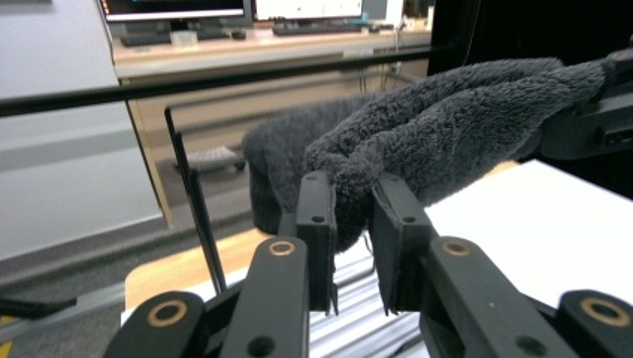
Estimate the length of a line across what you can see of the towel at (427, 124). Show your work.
Actual size ≈ 4.9 cm
Endpoints: (417, 84), (447, 196)
Apparent size = √((447 - 417)² + (196 - 84)²) = 116 px
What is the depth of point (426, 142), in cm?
11.0
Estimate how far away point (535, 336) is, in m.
0.044
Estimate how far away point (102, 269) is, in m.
1.257
